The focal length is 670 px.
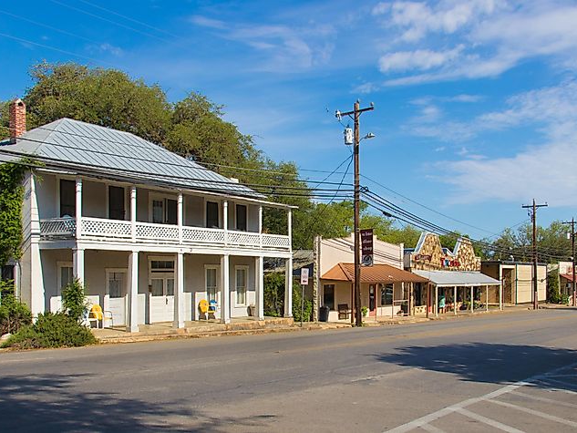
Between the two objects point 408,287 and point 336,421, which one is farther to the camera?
point 408,287

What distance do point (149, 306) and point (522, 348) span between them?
1572 cm

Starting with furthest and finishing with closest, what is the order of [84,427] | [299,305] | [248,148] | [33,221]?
[248,148] → [299,305] → [33,221] → [84,427]

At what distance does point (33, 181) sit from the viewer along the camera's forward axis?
24.6 m

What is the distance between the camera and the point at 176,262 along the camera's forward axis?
28.2 m

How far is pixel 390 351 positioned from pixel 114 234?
1137 cm

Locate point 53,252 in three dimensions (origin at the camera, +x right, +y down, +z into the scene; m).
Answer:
(-8.82, 1.37, 25.42)

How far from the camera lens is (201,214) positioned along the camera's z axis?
32.2 m

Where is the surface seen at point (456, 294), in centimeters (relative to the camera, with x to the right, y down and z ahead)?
(1373, 642, 5414)

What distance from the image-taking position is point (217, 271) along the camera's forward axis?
33.4 metres

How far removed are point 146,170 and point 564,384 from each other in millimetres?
20039

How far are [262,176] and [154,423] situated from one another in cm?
4201

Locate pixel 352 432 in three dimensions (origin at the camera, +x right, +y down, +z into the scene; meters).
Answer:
(0.85, 2.87, 8.83)

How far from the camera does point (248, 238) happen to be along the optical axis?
106 ft

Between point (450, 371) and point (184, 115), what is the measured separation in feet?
121

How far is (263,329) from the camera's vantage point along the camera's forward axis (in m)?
30.6

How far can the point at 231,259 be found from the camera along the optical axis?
3414 cm

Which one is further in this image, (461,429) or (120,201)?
(120,201)

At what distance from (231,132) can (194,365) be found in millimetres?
34316

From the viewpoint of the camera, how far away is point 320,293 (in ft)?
126

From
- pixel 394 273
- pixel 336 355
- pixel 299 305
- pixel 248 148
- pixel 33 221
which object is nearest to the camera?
pixel 336 355

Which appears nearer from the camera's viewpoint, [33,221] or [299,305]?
[33,221]

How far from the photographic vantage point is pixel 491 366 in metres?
16.7
